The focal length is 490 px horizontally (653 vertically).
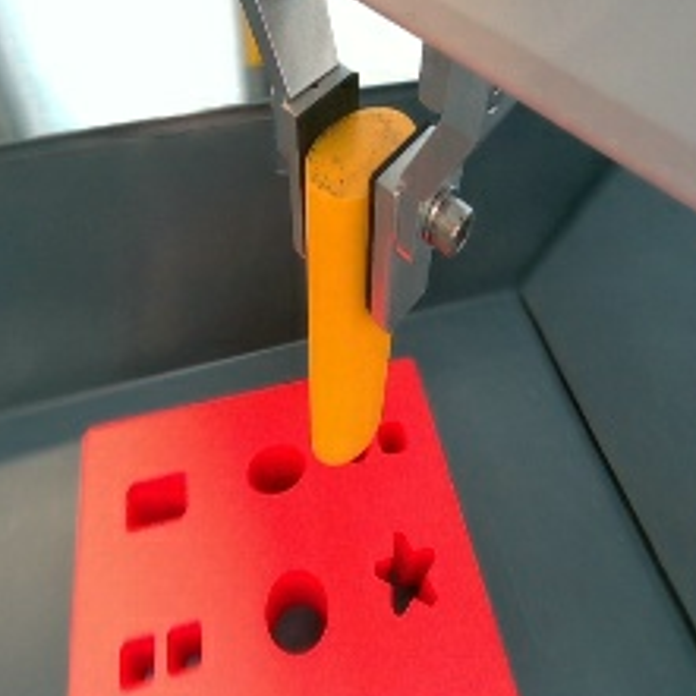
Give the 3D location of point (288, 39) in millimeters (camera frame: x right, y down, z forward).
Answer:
(-15, -57, 122)

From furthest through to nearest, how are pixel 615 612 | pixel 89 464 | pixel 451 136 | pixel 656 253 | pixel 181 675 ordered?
pixel 656 253, pixel 615 612, pixel 89 464, pixel 181 675, pixel 451 136

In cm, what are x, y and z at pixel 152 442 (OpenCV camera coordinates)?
(-12.6, 4.6, 31.2)

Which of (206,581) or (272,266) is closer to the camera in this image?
(206,581)

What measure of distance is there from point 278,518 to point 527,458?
20.2 cm

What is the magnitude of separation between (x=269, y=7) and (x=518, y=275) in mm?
387

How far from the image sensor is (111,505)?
0.952 feet

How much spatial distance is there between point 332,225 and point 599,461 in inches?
13.34

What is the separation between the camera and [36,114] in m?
0.370

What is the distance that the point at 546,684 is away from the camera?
1.006 feet

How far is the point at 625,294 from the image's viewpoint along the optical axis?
39.2cm

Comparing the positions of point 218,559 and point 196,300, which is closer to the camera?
point 218,559

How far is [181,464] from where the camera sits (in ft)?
1.005

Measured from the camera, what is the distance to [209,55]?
38.5cm

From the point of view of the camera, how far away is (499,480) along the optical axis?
37.2 cm

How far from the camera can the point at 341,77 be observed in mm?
132

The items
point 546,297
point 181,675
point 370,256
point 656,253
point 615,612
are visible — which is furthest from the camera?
point 546,297

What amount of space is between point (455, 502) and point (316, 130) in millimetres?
224

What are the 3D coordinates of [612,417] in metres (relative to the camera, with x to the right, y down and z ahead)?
(0.203, 0.040, 0.381)

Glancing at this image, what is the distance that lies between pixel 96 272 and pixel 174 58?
14.4 centimetres

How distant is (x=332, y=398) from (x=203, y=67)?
0.994 ft

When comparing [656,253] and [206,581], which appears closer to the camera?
[206,581]

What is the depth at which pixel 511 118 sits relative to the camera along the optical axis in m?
0.379
